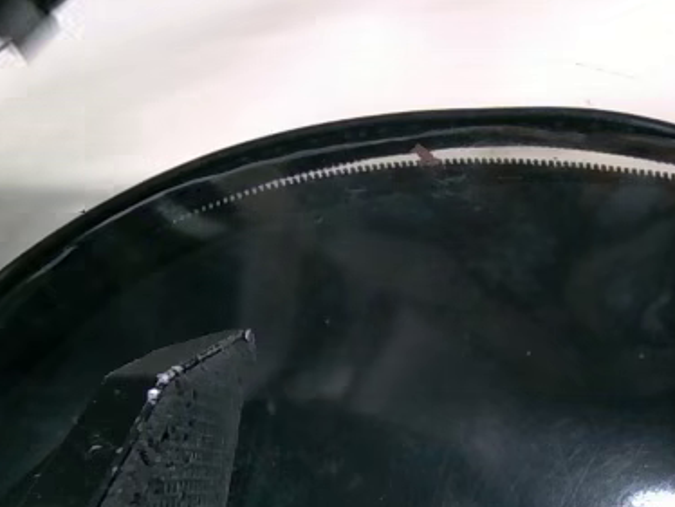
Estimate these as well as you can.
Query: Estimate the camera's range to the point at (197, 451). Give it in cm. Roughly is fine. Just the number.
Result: 8
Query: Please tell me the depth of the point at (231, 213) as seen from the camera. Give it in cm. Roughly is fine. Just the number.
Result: 13
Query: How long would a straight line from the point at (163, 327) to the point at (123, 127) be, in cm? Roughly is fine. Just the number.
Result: 7
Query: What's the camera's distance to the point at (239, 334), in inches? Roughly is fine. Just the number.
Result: 4
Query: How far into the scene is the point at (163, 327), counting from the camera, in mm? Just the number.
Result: 122
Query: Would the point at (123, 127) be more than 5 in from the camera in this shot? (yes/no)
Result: Yes
